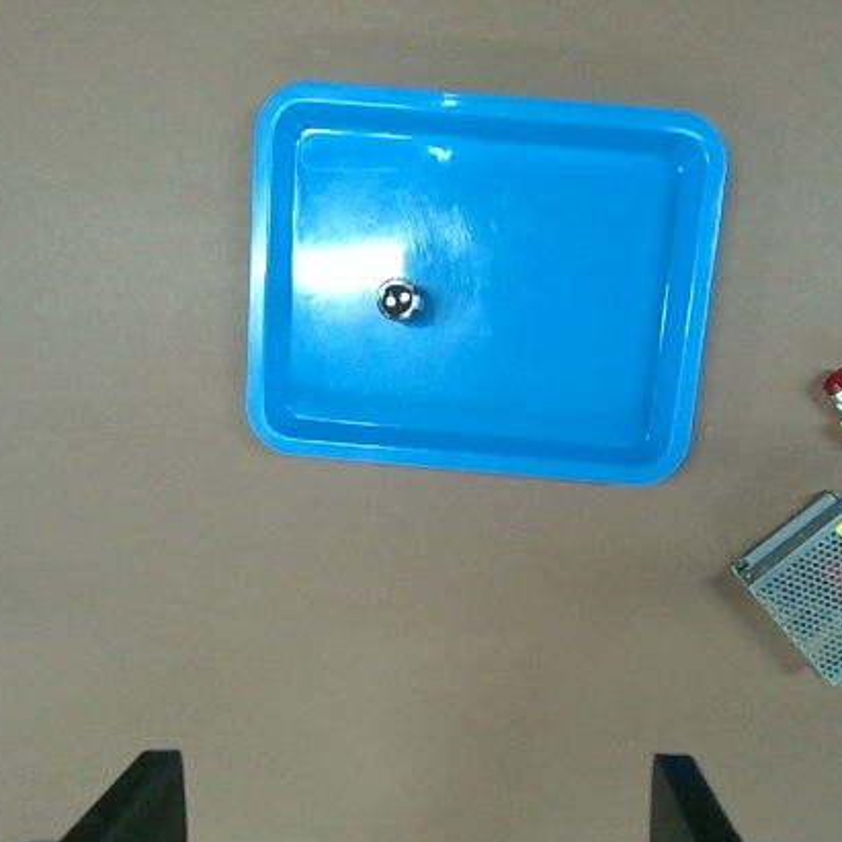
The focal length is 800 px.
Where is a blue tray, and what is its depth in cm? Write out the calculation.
Pixel: (550, 224)
Edges: (252, 266), (707, 301)
Span in the image = sqrt((707 - 252)^2 + (301 - 266)^2) = 456 px
Physical span: about 33.1 cm
Distance from the camera = focal length * physical span / span in the image = 800 * 33.1 / 456 = 58.1 cm
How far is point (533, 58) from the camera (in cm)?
56.6
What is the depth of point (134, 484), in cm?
63.8
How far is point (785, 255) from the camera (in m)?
0.59
